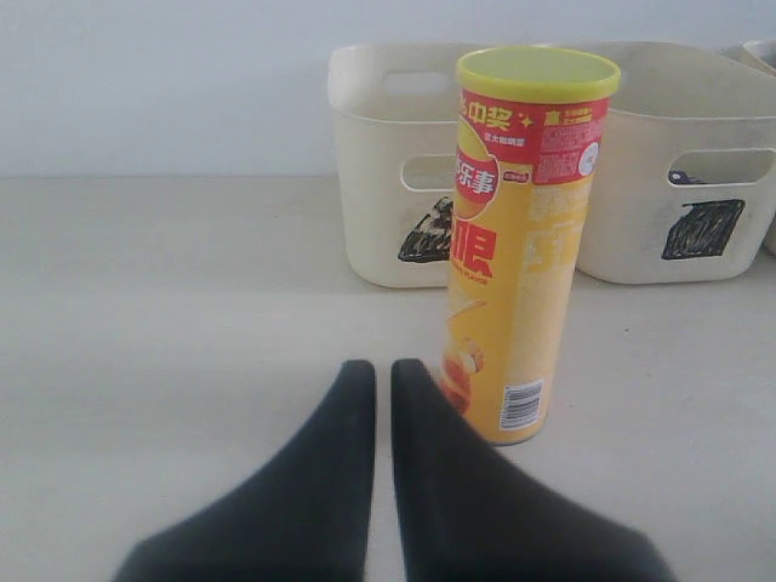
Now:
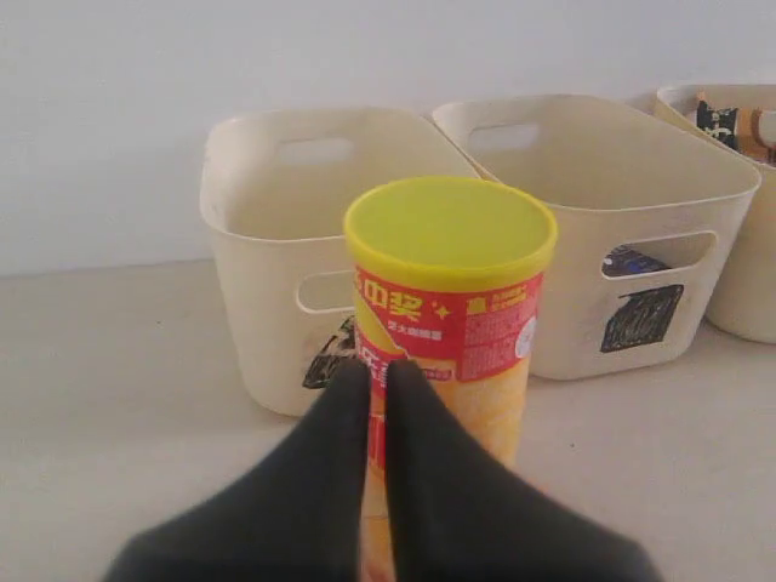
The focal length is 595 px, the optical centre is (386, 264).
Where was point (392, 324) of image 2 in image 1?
[487, 135]
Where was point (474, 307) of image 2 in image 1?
[551, 119]
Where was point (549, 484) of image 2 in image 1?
[601, 354]
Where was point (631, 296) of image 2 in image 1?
[693, 206]
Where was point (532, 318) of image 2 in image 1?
[595, 143]
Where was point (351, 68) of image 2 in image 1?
[456, 7]
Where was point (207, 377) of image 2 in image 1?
[314, 259]
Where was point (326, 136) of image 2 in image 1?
[428, 68]
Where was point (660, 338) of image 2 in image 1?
[719, 252]
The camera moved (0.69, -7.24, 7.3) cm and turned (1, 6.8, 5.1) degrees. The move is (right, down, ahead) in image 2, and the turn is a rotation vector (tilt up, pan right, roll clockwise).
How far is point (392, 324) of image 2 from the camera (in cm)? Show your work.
Match in image 1: (487, 135)
Lens distortion: small
With the camera's turn undone = (487, 135) rotated by (-1, -6.8, -5.1) degrees = (404, 142)
Parallax in y = 142 − 324 = -182 px
Pixels from centre = 142 − 264 = -122 px
Depth = (focal length × move down − pixels from centre × move ahead) ÷ parallax = (595 × (-7.24) − (-122) × 7.3) ÷ (-182) = (-4307.8 − (-890.6)) ÷ (-182) = -3417.2 ÷ (-182) = 18.8 cm
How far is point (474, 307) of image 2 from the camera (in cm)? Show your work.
Match in image 1: (551, 119)
Lens distortion: small
With the camera's turn undone = (551, 119) rotated by (-1, -6.8, -5.1) degrees = (464, 123)
Parallax in y = 123 − 307 = -184 px
Pixels from centre = 123 − 264 = -141 px
Depth = (focal length × move down − pixels from centre × move ahead) ÷ parallax = (595 × (-7.24) − (-141) × 7.3) ÷ (-184) = (-4307.8 − (-1029.3)) ÷ (-184) = -3278.5 ÷ (-184) = 17.8 cm
